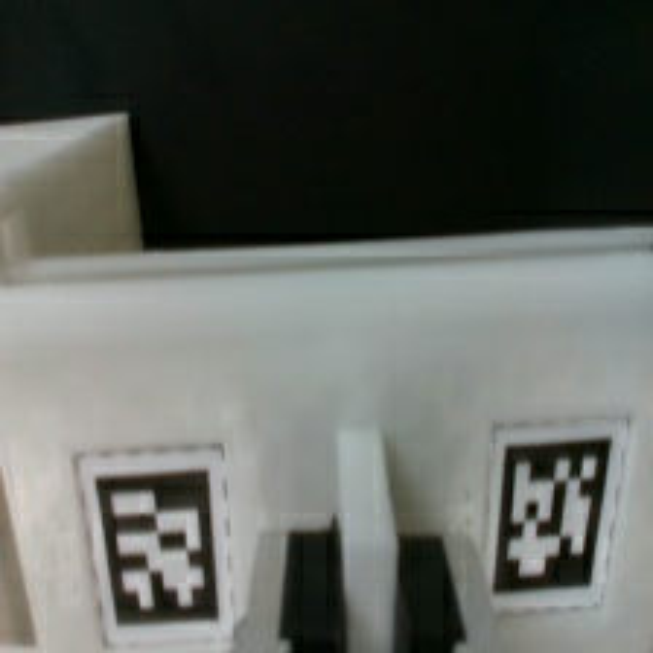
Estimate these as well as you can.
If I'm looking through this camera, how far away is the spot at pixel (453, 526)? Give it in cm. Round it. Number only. 11
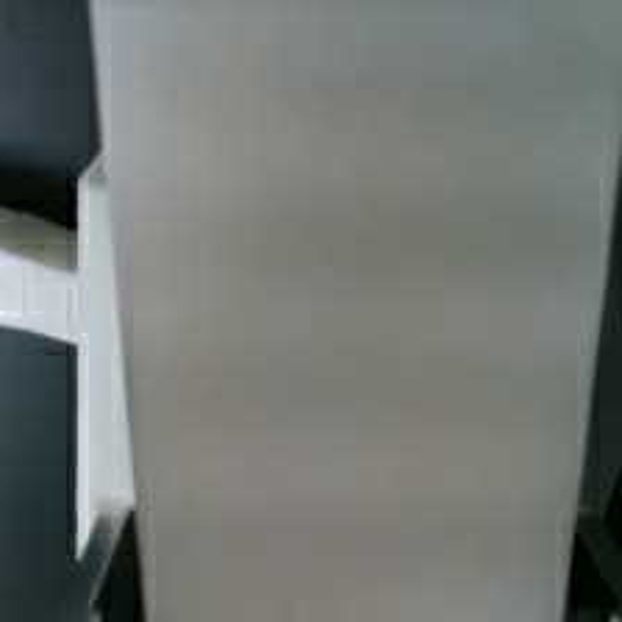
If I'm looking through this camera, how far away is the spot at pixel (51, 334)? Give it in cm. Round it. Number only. 22
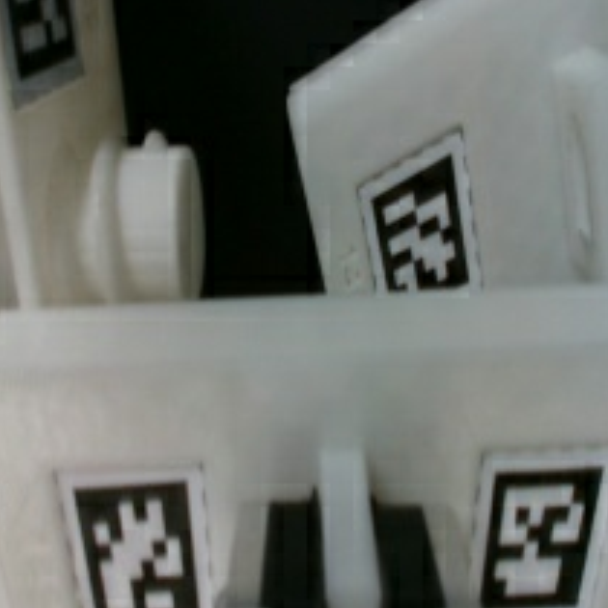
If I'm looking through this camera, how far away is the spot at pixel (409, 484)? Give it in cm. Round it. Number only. 7
